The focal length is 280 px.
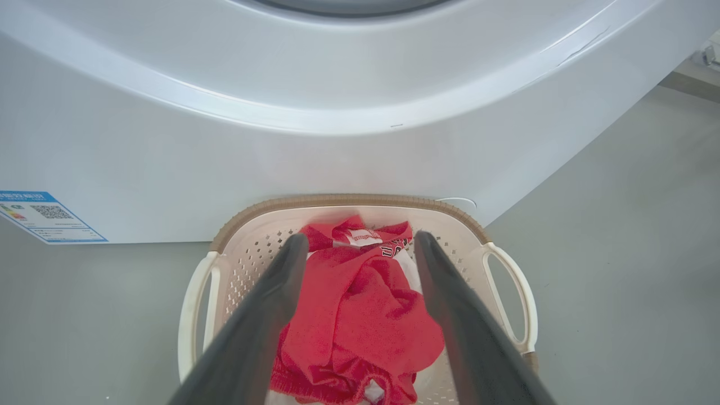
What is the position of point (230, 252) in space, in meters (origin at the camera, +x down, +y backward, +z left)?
(0.038, -0.263, 0.127)

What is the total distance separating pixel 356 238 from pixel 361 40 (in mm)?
179

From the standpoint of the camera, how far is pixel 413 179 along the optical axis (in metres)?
0.286

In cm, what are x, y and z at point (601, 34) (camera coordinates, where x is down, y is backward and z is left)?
(-12.4, -17.7, -16.6)

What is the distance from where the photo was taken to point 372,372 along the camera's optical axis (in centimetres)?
23.2

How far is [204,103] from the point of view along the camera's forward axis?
206mm

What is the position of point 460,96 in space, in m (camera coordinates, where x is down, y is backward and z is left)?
(-0.095, -0.218, -0.081)

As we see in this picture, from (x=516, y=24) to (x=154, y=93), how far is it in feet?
0.863

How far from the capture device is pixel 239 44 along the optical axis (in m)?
0.171

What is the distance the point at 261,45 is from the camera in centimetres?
17.5

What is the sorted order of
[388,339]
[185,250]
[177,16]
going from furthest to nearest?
[185,250] → [388,339] → [177,16]

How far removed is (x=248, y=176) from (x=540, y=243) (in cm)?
55.3

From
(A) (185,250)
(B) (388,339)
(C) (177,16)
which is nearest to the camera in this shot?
(C) (177,16)

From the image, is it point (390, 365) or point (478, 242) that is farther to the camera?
point (478, 242)

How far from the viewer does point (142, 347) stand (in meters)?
0.275

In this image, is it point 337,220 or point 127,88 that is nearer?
point 127,88

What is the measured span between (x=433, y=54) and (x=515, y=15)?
0.055 metres

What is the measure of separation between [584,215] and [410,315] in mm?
649

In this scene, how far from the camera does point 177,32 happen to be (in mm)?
161

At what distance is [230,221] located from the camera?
10.17 inches

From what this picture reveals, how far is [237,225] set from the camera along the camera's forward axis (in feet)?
0.854

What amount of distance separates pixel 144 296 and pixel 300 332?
20.3cm
